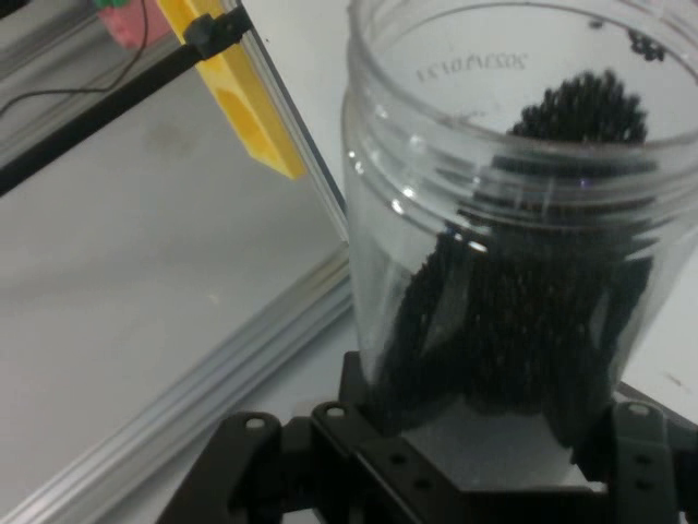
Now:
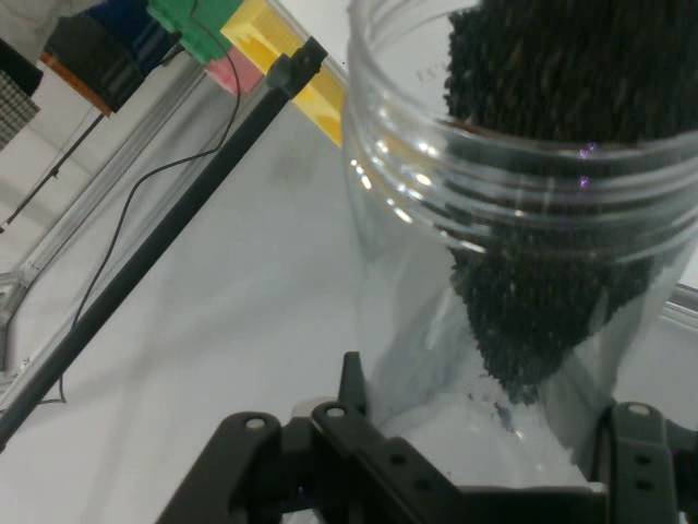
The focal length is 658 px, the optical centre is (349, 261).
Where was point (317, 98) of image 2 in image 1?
[225, 71]
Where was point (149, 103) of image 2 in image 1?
[27, 29]
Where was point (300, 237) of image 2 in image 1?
[165, 207]
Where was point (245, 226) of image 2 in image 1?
[107, 182]
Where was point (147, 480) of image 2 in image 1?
out of view
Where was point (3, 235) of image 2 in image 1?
out of view
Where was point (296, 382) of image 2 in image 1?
[126, 351]
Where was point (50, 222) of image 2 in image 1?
out of view
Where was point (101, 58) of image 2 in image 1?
out of view
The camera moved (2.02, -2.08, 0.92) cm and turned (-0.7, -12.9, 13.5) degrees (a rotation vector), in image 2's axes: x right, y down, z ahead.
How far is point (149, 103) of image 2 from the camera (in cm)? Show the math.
Same point in image 1: (27, 29)
Lens distortion: small
Corrected for the turn = (27, 29) rotated by (0.7, 12.9, -13.5) degrees = (152, 99)
Parallax in y = 99 - 103 = -4 px, too small to triangulate
Estimated depth ≈ 316.7 cm
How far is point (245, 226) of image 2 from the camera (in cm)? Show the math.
Same point in image 1: (107, 182)
Lens distortion: small
Corrected for the turn = (107, 182) rotated by (0.7, 12.9, -13.5) degrees = (252, 217)
Parallax in y = 217 - 226 = -9 px, too small to triangulate
Estimated depth ≈ 160.1 cm
